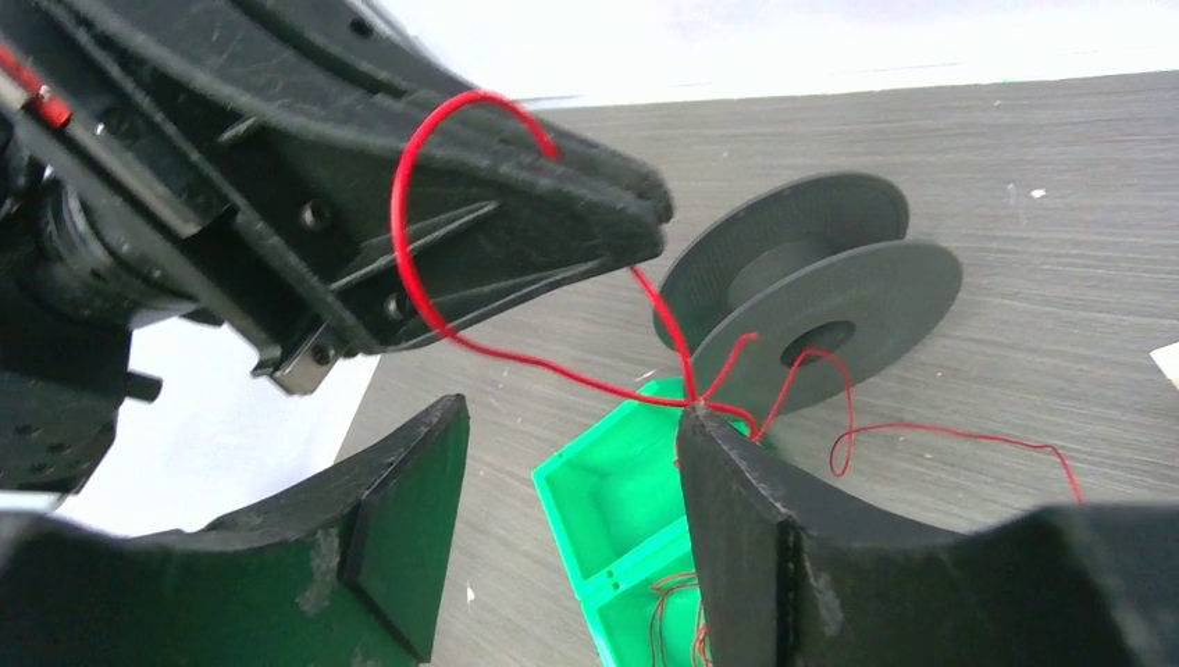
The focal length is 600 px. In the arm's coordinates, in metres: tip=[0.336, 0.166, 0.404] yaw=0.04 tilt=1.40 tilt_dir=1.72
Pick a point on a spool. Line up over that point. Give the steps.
Spool: at (804, 271)
Where the gripper would land: (854, 578)
Gap right in the image ≈ 0.037 m (measured parallel to the ground, though from here the point appears left of the landing spot)
Gap up in the image ≈ 0.141 m
Image right, in the arm's axes = (cos(yaw), sin(yaw)) = (cos(0.04), sin(0.04)) = (0.999, 0.040)
Image up, in the arm's axes = (-sin(yaw), cos(yaw)) = (-0.040, 0.999)
Move = gap right × image right + gap up × image up = 0.037 × (0.999, 0.040) + 0.141 × (-0.040, 0.999) = (0.031, 0.142) m
Goal = tip + move = (0.336, 0.166) + (0.031, 0.142) = (0.367, 0.308) m
Length of the move = √(0.031² + 0.142²) = 0.145 m
Lined up to begin with (within 0.02 m)? 0.145 ≥ 0.02, so no
